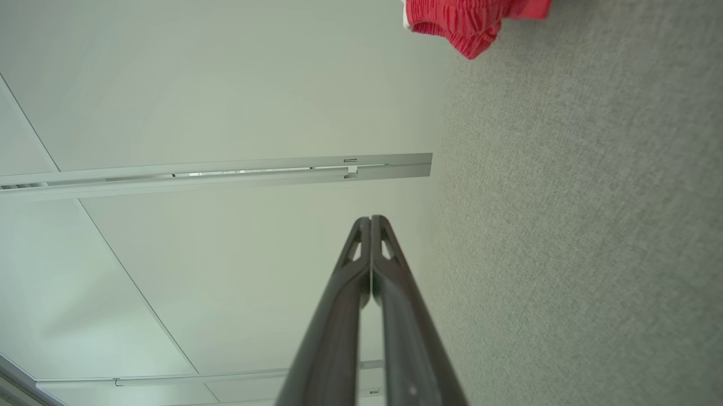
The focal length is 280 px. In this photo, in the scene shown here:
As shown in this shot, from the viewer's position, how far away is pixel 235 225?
2.726 ft

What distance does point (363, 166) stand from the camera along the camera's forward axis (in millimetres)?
764

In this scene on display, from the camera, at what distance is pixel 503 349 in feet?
0.75

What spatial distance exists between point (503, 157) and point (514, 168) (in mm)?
17

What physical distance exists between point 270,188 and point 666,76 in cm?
76.9

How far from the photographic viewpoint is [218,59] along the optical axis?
0.60 metres

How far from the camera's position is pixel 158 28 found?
1.841ft

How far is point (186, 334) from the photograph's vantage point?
1.09 m

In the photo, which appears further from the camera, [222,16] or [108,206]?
[108,206]

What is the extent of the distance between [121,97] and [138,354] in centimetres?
111.1

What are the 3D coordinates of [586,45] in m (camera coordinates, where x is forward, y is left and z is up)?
(0.135, -0.114, 0.079)

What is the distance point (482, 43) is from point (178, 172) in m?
0.79

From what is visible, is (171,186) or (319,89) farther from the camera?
(171,186)

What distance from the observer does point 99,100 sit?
626 millimetres

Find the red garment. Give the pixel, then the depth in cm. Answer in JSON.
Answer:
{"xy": [471, 22], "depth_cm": 14.0}

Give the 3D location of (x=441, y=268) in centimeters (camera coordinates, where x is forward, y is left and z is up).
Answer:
(37.0, -10.9, -8.8)

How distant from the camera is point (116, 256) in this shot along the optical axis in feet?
2.83

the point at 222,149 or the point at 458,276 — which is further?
the point at 222,149
